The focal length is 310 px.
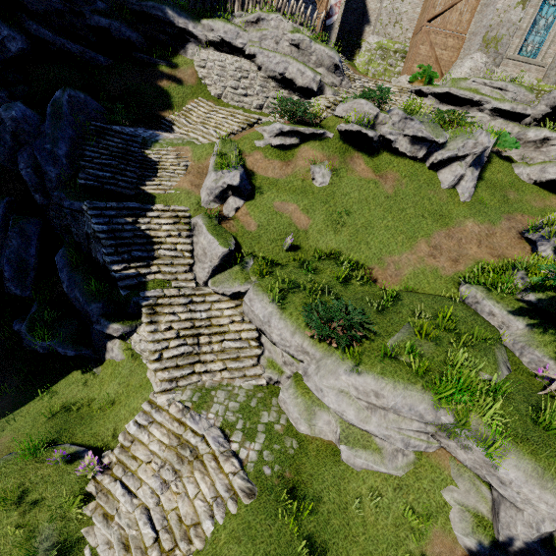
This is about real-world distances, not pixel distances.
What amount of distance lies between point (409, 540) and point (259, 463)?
3.77m

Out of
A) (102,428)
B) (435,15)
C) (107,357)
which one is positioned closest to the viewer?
(102,428)

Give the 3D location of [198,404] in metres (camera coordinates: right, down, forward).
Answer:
(-2.43, 3.86, 9.40)

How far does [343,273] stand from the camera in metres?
13.1

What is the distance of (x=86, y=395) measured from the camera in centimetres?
1051

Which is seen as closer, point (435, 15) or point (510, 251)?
point (510, 251)

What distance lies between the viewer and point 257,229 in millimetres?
13770

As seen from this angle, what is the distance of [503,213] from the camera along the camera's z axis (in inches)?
637

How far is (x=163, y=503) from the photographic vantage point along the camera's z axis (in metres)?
7.56

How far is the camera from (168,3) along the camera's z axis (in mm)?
18966

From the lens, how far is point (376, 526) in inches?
286

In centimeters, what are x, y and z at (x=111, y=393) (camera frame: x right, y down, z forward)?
(-556, 385, 1016)

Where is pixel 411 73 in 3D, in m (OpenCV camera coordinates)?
(9.67, -14.94, 23.84)

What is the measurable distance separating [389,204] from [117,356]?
1337 centimetres

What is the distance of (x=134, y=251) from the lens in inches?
466

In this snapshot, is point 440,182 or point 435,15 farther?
point 435,15

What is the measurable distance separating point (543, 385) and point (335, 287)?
6810 mm

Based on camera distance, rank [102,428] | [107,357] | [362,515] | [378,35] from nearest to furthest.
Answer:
[362,515] < [102,428] < [107,357] < [378,35]

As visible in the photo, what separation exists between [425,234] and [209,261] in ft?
32.5

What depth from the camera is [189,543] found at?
6.97m

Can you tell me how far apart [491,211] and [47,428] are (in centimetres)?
2048

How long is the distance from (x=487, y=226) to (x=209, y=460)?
15.5m
